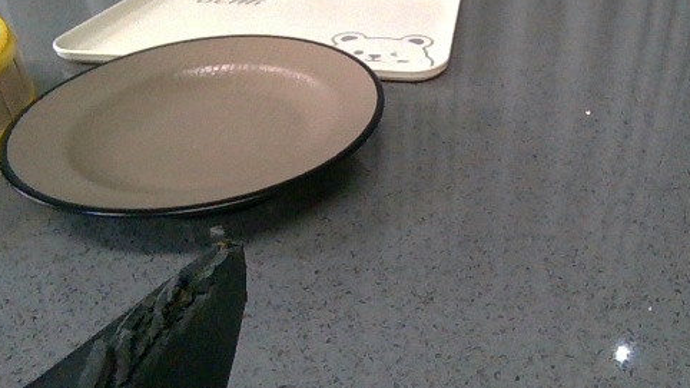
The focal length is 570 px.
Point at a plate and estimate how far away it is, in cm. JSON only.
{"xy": [196, 126], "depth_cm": 38.7}
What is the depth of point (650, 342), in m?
0.260
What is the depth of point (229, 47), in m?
0.444
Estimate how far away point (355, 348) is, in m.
0.257
